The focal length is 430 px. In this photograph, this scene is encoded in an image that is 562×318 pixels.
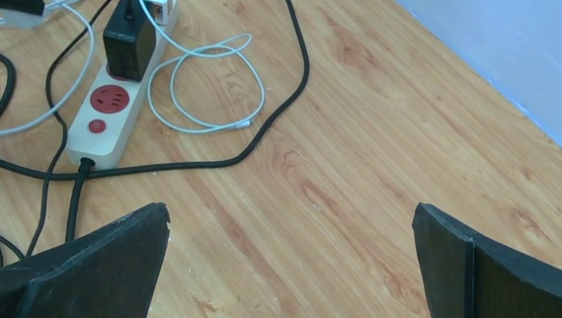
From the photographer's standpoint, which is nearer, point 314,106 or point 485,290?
point 485,290

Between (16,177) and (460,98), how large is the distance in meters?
0.533

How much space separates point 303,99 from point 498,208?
26.7cm

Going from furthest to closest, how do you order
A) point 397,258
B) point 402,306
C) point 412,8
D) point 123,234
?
point 412,8, point 397,258, point 402,306, point 123,234

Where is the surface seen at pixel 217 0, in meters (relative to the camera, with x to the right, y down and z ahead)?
(-0.086, -0.218, 0.589)

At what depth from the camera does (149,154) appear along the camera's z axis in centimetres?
44.6

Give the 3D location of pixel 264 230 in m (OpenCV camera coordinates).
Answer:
(-0.016, 0.071, 0.423)

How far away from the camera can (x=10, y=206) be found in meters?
0.393

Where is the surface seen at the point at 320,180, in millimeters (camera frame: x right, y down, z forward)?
(44, 23, 466)

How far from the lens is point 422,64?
597mm

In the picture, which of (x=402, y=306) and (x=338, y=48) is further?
(x=338, y=48)

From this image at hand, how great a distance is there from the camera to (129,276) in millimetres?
121

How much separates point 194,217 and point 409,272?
0.731 ft

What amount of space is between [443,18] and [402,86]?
145 mm

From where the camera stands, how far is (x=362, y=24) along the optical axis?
0.621 m

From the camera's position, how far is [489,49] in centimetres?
58.4

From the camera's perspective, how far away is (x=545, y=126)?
0.568 meters

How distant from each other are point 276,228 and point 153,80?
225 millimetres

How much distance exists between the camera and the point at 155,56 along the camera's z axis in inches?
19.27

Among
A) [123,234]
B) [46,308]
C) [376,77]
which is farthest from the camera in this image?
[376,77]

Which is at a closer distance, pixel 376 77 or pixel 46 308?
pixel 46 308

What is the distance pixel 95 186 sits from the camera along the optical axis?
418 millimetres

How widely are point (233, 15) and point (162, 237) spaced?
0.487 metres
